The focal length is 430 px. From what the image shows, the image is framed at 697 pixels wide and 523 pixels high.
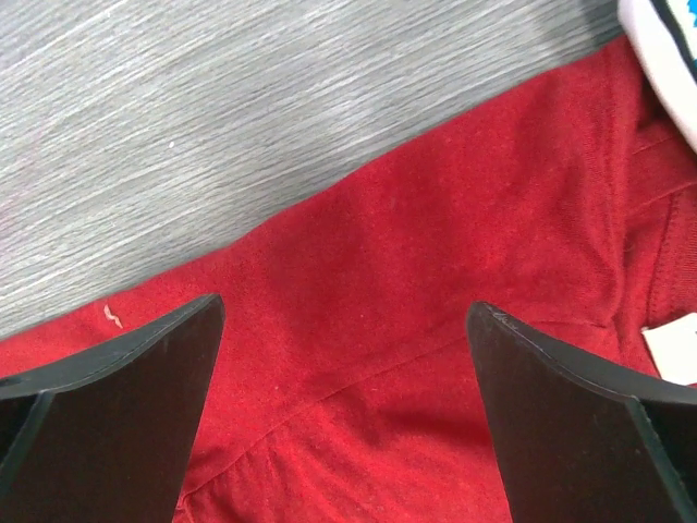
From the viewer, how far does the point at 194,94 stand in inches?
7.51

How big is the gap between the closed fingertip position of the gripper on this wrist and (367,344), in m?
0.04

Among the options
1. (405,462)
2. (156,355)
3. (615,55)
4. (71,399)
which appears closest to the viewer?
(71,399)

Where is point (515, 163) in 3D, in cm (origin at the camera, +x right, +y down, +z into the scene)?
(6.7, -3.9, 17.2)

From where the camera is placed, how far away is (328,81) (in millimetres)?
180

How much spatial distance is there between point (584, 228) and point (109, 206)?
0.702 feet

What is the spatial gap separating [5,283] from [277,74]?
18.0 centimetres

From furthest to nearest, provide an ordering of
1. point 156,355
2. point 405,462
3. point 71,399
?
point 405,462, point 156,355, point 71,399

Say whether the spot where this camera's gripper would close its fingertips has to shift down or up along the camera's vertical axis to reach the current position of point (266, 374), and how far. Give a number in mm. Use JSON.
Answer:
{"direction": "down", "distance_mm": 35}

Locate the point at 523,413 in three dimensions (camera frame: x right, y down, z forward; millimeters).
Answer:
(42, 37, 102)

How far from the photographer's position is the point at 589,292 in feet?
0.56

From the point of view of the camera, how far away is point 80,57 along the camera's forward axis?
19.7 centimetres

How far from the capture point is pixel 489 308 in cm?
13.2

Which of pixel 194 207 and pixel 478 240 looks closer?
pixel 478 240

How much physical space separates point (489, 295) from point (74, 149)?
0.673 feet

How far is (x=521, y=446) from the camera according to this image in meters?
0.10

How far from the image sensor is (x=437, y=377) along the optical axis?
18.6cm

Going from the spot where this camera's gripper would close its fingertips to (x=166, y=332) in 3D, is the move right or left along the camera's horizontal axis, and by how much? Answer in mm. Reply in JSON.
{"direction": "left", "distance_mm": 44}

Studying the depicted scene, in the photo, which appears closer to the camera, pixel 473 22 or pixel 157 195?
pixel 473 22

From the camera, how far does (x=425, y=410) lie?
0.621 feet

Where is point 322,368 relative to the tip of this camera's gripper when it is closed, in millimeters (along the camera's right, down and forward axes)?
(-10, 31, 45)

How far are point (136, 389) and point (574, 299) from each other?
0.16 metres

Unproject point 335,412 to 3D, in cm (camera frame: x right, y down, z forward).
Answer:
(-0.7, 7.0, 19.7)

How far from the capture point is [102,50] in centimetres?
19.5

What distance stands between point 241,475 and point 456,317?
0.13 metres

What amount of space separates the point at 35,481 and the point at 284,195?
0.464 ft

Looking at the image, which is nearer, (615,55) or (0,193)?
(615,55)
